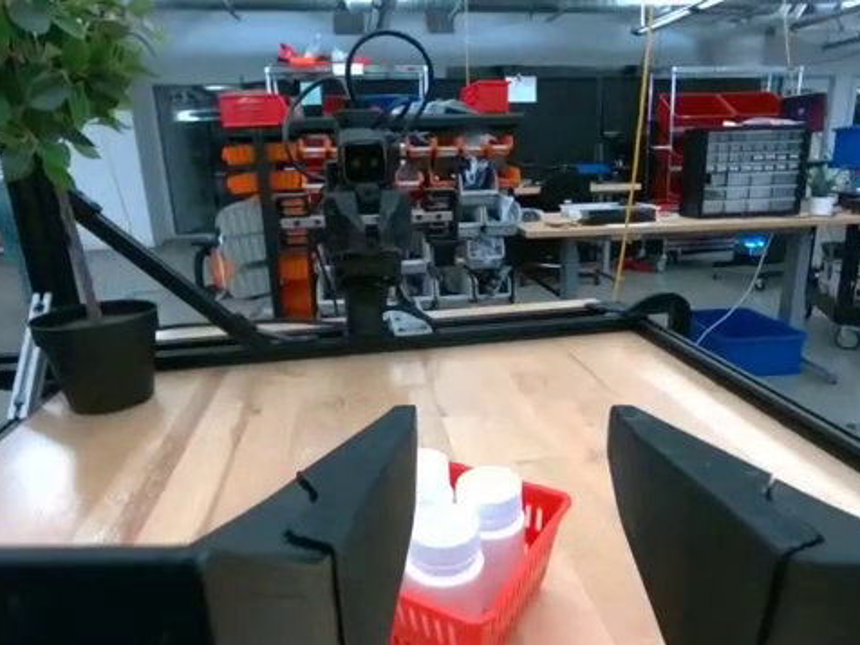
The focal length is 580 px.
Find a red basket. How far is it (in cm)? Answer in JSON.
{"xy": [485, 93], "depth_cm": 222.8}
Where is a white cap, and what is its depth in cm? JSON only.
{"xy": [490, 486], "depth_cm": 31.5}
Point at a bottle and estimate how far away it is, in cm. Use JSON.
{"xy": [445, 559], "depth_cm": 27.2}
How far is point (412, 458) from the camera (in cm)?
9.6
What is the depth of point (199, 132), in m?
4.214
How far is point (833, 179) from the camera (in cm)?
276.8
